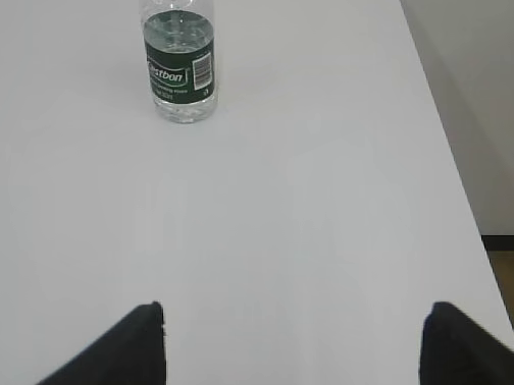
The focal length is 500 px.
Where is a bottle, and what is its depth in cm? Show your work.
Position in the image: (178, 56)
Edge pixels: (146, 57), (214, 53)
Apparent span = √((214 - 146)² + (57 - 53)²) = 68 px
Actual span ≈ 5.4 cm
Distance from the camera = focal length · actual span / apparent span = 500 · 5.4 / 68 = 39.7 cm
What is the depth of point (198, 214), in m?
0.394
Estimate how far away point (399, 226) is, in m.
0.406
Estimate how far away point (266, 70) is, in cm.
51.3
